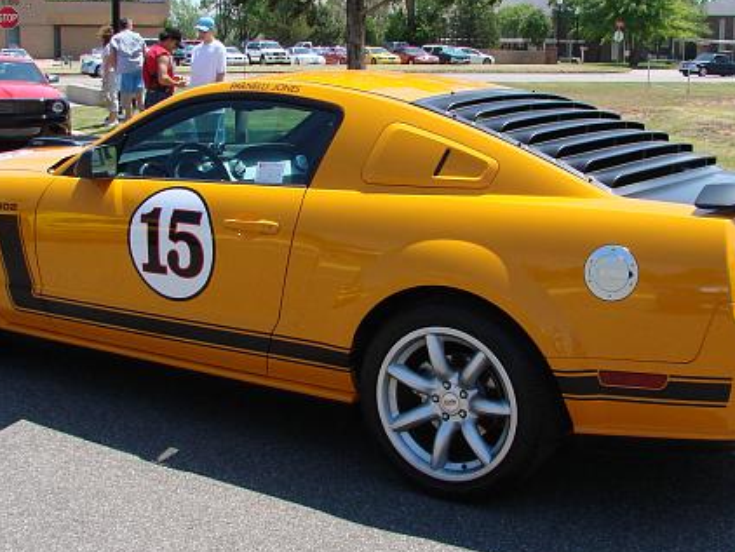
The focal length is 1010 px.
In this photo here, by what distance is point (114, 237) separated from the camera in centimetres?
453

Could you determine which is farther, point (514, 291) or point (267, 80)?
point (267, 80)

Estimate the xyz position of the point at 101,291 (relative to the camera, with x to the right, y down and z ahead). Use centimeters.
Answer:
(-120, 7, 460)

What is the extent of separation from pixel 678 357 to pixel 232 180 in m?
2.07

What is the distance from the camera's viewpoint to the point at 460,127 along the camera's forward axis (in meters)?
3.88

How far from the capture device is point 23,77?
16464 mm

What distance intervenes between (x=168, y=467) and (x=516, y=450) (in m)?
1.44

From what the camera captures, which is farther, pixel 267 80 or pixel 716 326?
pixel 267 80

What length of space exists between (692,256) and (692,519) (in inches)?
41.0

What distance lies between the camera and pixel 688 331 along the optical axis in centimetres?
328

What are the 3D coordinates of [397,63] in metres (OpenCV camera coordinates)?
(2.09, -14.58, 69.09)

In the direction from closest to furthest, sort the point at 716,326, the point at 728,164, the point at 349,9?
the point at 716,326
the point at 728,164
the point at 349,9

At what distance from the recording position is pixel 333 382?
4054 millimetres

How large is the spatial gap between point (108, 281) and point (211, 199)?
0.67 metres

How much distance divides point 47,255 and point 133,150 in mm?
635

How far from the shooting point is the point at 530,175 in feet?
12.1

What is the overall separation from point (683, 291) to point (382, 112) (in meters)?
1.42

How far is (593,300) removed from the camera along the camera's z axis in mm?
3395

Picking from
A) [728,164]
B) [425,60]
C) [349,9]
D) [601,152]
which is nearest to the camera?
[601,152]

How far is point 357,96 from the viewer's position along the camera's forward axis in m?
4.16

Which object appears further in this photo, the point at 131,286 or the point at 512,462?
the point at 131,286

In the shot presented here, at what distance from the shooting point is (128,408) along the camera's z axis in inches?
188

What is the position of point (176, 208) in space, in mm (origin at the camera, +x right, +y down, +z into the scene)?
(-818, -292, 4352)
